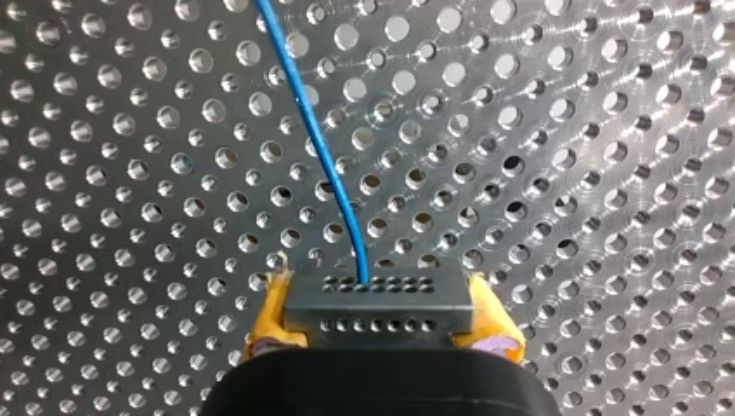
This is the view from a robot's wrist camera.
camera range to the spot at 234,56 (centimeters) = 21.0
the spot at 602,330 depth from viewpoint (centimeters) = 24.1
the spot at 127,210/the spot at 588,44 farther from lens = spot at 127,210
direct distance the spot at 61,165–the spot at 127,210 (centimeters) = 3.4
